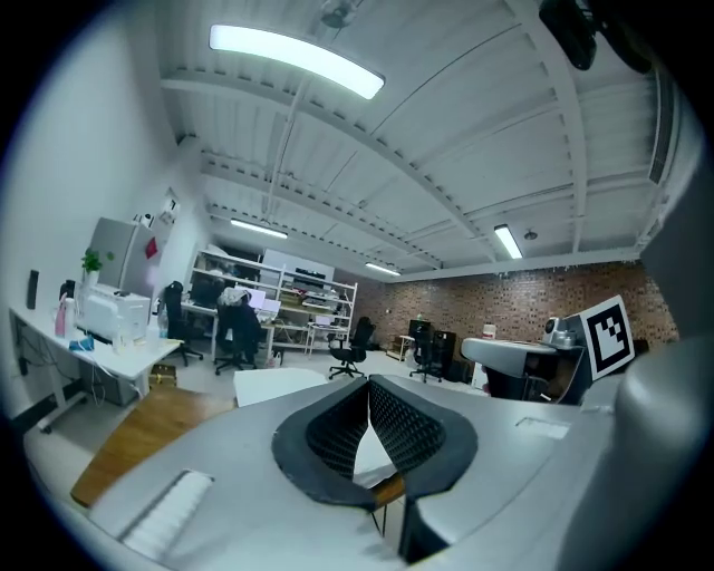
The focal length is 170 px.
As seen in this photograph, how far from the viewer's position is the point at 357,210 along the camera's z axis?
8.782 ft

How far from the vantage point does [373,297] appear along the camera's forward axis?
6506 millimetres

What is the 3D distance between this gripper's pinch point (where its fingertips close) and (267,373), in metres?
0.776

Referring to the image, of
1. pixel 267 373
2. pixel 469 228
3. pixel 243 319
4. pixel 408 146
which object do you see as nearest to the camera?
pixel 267 373

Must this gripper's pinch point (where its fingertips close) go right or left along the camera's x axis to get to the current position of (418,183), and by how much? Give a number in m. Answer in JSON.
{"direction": "right", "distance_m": 0.636}

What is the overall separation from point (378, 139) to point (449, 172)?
86.5 centimetres

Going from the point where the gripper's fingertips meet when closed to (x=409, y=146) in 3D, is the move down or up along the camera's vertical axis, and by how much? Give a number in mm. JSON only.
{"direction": "up", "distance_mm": 1495}

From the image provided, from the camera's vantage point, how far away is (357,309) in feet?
21.149

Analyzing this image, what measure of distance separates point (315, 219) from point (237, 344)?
261.0cm

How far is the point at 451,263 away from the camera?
415.8 centimetres

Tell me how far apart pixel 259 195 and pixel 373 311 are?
5125mm

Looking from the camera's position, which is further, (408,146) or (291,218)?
(291,218)

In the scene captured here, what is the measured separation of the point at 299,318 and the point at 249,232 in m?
2.483

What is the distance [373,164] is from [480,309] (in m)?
3.488

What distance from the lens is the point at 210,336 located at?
8.769 ft

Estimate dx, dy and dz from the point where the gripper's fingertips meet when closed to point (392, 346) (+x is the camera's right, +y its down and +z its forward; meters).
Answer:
(0.939, 1.720, 4.855)

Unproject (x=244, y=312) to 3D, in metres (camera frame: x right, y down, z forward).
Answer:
(-1.535, 0.320, 1.951)

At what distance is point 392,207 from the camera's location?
97.30 inches

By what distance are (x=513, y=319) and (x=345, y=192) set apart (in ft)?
12.529

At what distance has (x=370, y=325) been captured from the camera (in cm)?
291.6

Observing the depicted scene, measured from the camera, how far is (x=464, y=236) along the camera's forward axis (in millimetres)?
2811

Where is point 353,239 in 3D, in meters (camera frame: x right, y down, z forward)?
(-0.192, -1.167, 3.860)

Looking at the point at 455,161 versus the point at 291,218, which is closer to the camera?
the point at 455,161

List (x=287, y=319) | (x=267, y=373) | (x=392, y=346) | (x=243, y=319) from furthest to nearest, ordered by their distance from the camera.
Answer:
1. (x=392, y=346)
2. (x=287, y=319)
3. (x=243, y=319)
4. (x=267, y=373)

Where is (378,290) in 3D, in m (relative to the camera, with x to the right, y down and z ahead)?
(0.666, 0.072, 6.359)

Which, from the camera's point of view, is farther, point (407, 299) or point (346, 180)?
point (407, 299)

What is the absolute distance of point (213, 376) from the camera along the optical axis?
1608mm
